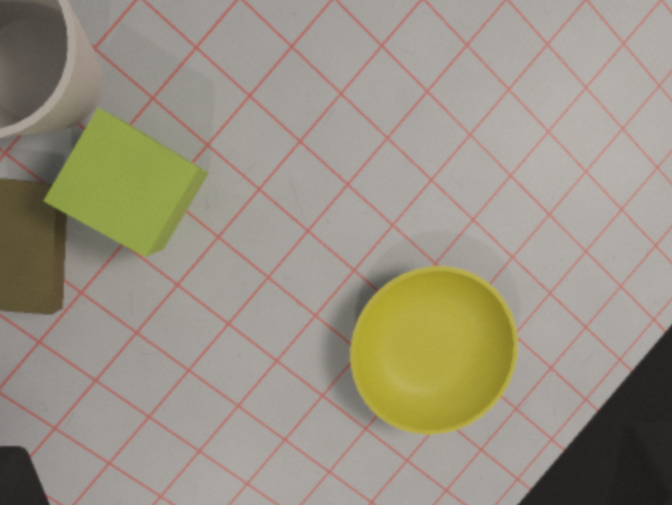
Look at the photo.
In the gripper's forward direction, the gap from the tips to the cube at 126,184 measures 22.2 cm.
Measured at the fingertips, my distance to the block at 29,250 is 29.8 cm.
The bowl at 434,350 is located 29.9 cm from the end effector's fingertips.
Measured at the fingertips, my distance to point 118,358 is 30.6 cm.
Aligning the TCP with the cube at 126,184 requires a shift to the left.
